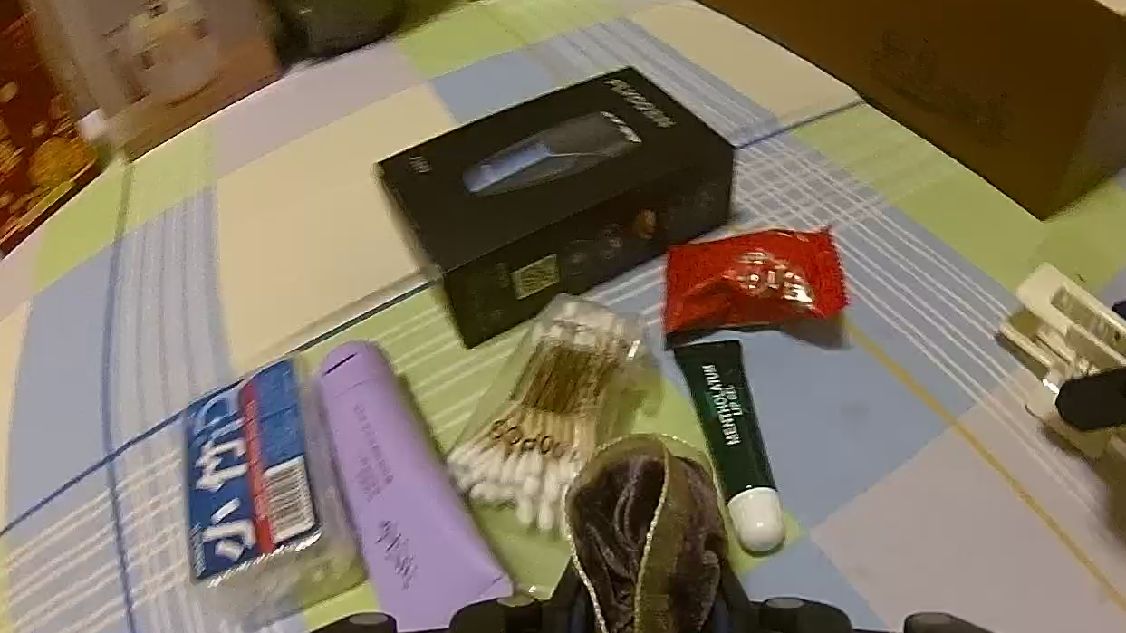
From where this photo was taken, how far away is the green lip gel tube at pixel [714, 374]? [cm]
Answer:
Roughly 22.9 cm.
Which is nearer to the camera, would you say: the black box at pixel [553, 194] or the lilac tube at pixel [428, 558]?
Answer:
The lilac tube is closest.
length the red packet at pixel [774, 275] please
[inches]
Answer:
2.5 in end to end.
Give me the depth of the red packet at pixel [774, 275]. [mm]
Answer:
I'd say 231 mm.
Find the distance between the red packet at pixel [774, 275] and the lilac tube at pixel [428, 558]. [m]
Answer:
Best guess: 0.148 m.
